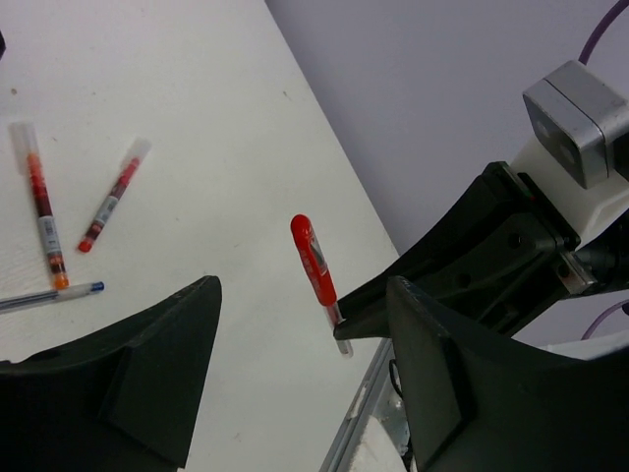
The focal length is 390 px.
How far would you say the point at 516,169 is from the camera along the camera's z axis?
0.697 ft

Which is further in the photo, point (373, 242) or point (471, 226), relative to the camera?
point (373, 242)

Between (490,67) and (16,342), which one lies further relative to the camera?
(490,67)

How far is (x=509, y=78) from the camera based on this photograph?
0.664 m

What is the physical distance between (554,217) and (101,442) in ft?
0.670

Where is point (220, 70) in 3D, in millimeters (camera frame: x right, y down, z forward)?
(-140, -246, 553)

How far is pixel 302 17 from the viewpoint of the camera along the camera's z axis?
0.763 m

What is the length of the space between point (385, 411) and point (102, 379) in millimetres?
583

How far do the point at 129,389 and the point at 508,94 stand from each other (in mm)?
763

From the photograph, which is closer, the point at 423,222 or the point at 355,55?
the point at 355,55

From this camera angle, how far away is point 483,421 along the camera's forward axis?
63mm

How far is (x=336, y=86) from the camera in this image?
0.789 meters

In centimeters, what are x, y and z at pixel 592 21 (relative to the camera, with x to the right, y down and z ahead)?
(42.6, -34.0, 58.9)

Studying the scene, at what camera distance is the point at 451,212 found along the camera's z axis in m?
0.213

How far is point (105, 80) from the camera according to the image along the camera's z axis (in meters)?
0.396

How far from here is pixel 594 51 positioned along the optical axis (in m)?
0.586

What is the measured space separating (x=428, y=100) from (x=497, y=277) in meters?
0.625
